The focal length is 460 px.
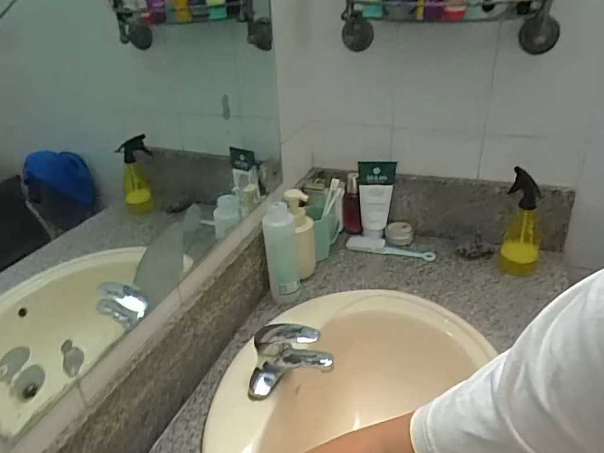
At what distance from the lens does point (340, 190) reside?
101.1 centimetres

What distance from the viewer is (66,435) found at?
0.519 meters

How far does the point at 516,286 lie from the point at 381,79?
1.630 ft

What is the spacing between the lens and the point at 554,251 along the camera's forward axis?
102.5 centimetres

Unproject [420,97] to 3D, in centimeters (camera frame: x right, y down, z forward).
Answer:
(24.8, -27.0, 97.0)

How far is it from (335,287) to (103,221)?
63.8 centimetres

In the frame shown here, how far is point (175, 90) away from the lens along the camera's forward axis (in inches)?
42.64

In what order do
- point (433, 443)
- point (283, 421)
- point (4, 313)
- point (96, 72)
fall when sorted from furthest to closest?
point (96, 72) → point (4, 313) → point (283, 421) → point (433, 443)

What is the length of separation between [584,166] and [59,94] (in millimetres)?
1232

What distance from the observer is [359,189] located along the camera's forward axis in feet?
3.572

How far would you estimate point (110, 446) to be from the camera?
584 millimetres

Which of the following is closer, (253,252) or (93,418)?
(93,418)

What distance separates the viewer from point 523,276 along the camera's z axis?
0.958m

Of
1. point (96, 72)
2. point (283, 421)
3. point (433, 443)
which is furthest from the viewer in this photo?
point (96, 72)

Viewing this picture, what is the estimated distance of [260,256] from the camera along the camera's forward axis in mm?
901

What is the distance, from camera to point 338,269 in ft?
3.368

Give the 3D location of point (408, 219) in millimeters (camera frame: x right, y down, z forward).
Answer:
(257, -18, 1118)

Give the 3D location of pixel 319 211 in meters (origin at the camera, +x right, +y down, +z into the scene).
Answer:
(0.041, -0.036, 1.076)

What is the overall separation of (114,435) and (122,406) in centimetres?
3.7

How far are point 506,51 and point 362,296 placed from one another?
574mm

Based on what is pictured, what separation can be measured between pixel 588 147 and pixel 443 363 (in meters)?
0.528

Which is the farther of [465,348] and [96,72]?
[96,72]

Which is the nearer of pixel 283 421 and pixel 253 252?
pixel 283 421
